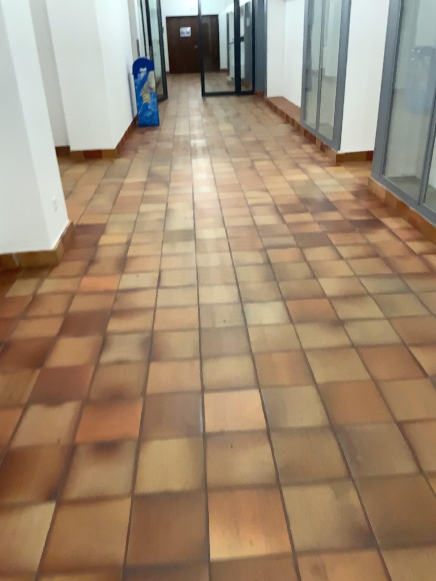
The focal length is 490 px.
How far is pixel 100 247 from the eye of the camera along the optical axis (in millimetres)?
3652

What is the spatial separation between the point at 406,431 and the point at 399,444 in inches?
3.3

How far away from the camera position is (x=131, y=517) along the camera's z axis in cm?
157

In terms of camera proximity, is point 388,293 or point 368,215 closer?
point 388,293

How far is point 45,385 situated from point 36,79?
215 centimetres

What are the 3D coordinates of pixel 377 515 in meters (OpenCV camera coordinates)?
(0.51, 0.73, 1.55)

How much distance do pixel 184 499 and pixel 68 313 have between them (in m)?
1.48

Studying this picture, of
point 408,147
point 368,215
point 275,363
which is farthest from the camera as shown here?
point 408,147

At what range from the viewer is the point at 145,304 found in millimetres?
2842

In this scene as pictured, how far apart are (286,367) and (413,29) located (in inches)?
134

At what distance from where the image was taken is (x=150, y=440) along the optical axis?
73.7 inches

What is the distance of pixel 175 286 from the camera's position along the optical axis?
3.04 meters

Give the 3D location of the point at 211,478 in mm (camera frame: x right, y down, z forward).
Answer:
(-20, 677, 1694)

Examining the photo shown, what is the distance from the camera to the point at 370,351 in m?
2.34

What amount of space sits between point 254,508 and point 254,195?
3.48 meters

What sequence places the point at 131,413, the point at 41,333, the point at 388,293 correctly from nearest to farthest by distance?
the point at 131,413 < the point at 41,333 < the point at 388,293

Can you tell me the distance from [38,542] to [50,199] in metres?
2.44

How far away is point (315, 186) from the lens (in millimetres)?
4867

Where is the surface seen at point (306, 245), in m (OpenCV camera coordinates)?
(0.65, -0.29, 3.57)

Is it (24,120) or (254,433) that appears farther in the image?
(24,120)

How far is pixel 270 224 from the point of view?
3.97m

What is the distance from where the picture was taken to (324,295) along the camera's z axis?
2875 millimetres

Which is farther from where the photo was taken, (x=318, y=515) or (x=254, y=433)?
(x=254, y=433)
